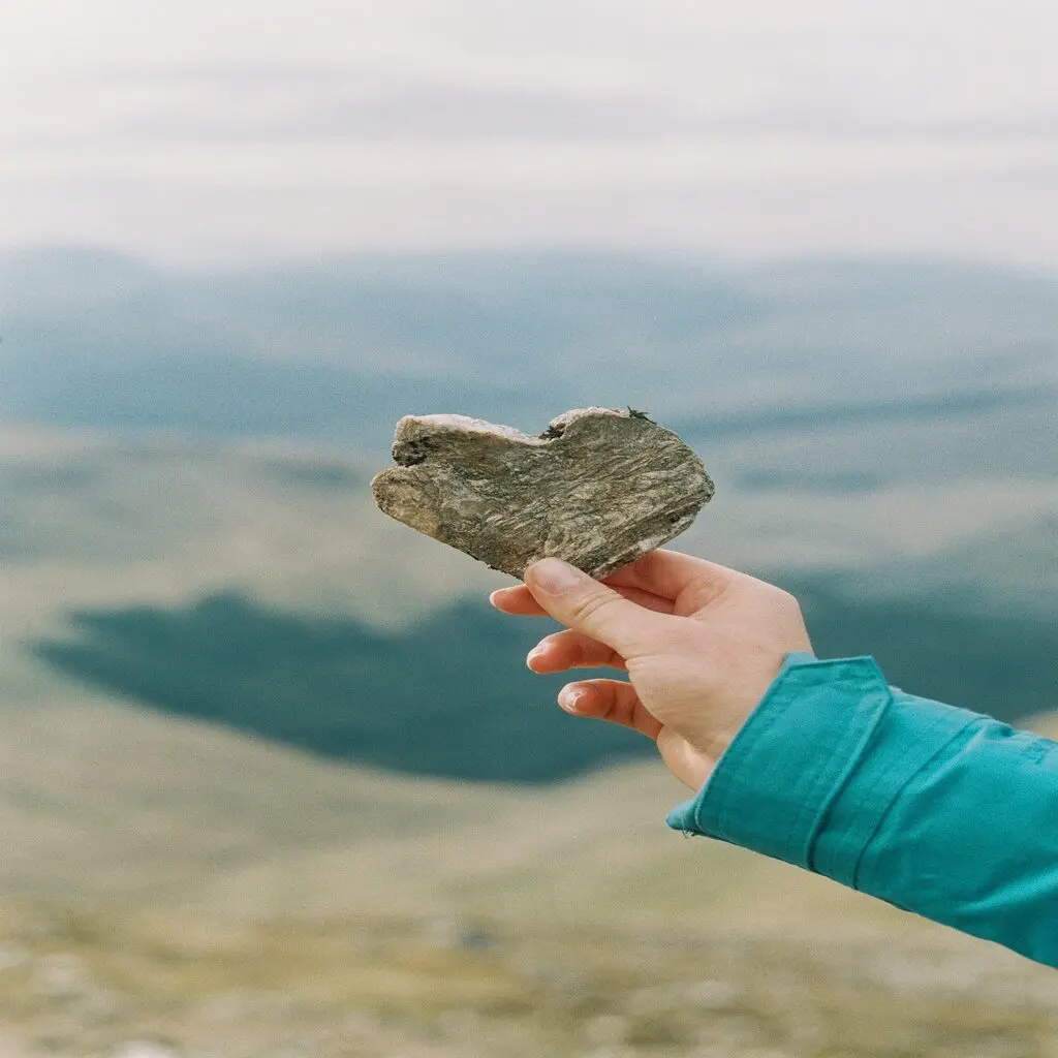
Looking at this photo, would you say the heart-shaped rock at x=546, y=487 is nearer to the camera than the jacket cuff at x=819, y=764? nope
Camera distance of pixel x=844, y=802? Somewhere near 70.0 cm.
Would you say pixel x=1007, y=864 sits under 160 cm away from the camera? yep
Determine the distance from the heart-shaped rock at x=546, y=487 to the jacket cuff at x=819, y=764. ~25.6 cm
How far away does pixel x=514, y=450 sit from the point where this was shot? Estimated at 90.0 cm.
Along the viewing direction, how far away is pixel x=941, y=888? I'd estimate 70.1 cm.
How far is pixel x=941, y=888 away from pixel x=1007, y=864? About 2.8 cm apart.
